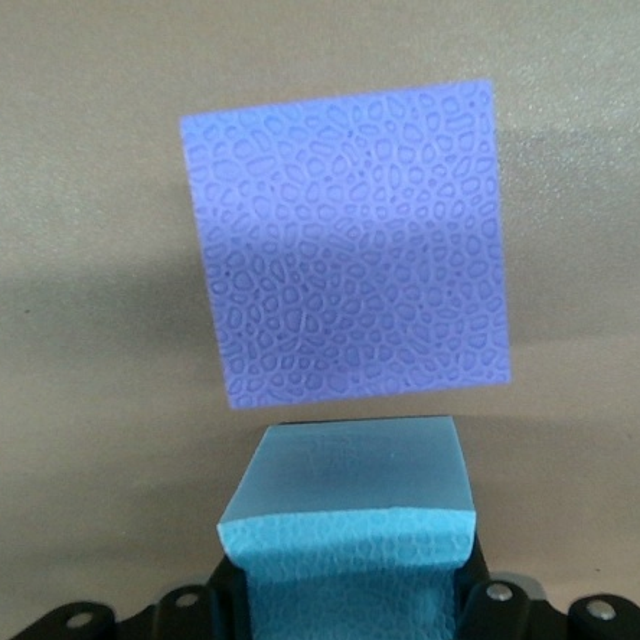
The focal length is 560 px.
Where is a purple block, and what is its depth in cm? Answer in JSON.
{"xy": [346, 212], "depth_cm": 16.5}
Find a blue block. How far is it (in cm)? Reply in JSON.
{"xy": [346, 525], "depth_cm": 12.9}
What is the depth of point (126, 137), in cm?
15.9
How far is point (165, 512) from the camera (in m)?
0.187
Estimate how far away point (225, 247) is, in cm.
16.8
